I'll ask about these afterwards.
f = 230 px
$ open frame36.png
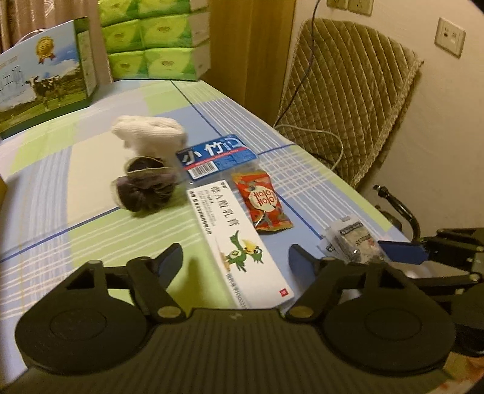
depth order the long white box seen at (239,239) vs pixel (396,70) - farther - Pixel (396,70).
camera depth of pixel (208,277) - 17.5 centimeters.
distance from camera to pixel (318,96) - 66.6 centimeters.
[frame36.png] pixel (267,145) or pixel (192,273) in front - Pixel (192,273).
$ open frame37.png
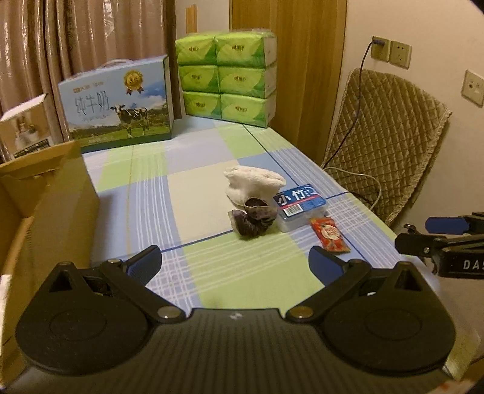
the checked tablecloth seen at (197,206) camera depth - 35.9 centimeters.
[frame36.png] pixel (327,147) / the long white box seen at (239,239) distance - 65.0 centimeters.
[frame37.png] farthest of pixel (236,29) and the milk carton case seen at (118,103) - Pixel (236,29).
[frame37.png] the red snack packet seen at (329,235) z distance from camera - 29.0 centimeters.
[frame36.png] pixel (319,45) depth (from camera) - 57.7 centimeters.
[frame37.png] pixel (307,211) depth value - 31.4 centimeters.
